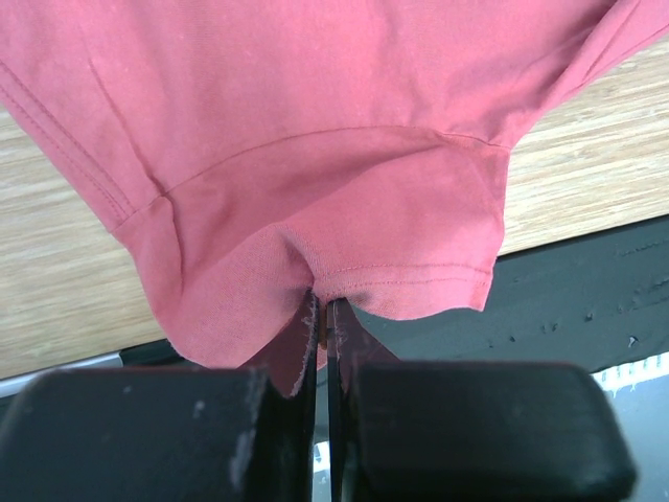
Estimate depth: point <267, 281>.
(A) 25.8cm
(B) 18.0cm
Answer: B
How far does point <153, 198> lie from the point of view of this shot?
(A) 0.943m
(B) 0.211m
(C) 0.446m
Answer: B
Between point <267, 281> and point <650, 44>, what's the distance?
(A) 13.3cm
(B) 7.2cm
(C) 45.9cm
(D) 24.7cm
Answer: D
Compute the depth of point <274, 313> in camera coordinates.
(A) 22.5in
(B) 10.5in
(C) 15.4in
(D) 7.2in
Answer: D
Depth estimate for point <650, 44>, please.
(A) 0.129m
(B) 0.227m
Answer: B
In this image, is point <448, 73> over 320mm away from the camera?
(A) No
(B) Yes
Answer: A
